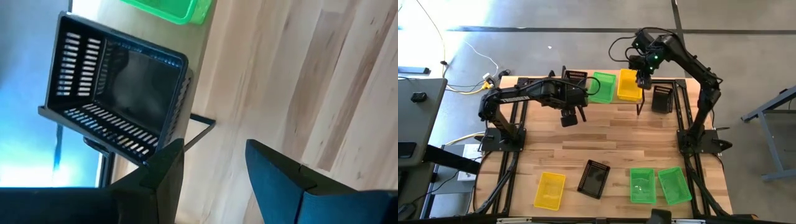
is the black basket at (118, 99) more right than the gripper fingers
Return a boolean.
False

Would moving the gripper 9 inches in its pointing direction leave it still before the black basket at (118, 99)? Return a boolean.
False

